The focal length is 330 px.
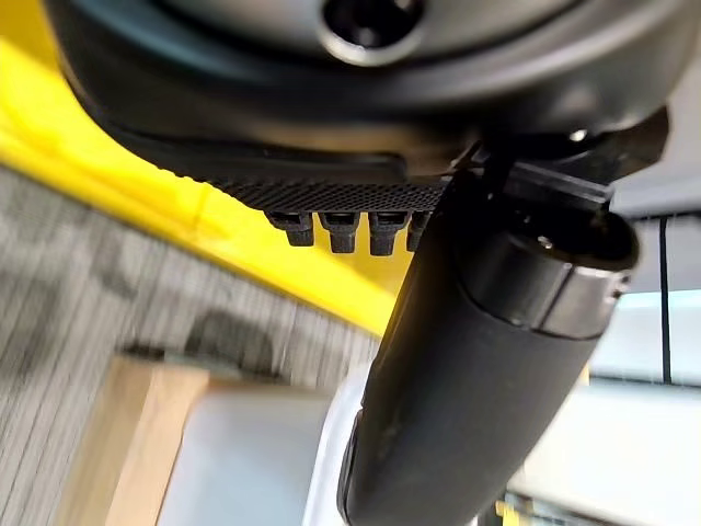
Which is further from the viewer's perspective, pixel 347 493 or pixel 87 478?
pixel 87 478

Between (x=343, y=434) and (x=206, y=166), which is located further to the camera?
(x=343, y=434)

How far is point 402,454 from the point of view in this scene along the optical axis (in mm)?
80

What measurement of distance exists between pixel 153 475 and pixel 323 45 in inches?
22.98

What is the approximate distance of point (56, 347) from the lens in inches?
20.47

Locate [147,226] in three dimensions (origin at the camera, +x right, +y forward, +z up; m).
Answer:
(-0.289, 0.444, 0.067)

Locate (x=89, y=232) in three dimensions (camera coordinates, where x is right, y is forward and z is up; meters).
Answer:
(-0.456, 0.553, 0.073)

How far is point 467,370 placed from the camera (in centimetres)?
6.6

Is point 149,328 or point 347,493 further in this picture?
point 149,328

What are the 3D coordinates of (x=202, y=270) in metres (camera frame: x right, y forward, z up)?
(-0.339, 0.694, 0.014)

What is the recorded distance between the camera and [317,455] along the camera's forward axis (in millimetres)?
305

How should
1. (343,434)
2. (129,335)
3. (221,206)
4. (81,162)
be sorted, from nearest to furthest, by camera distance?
(343,434)
(81,162)
(221,206)
(129,335)

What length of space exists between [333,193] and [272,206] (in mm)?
21

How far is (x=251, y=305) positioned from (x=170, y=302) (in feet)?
0.57

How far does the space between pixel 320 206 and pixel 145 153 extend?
0.04 metres

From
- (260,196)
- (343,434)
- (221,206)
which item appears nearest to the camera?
(260,196)

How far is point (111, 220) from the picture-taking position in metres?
0.58

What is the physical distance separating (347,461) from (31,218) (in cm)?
65.1

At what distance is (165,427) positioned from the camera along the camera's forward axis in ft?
1.55

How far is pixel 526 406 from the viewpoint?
69 millimetres

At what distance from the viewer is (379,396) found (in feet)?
0.27

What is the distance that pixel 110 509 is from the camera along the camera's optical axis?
1.417ft

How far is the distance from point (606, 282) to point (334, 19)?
0.191 feet
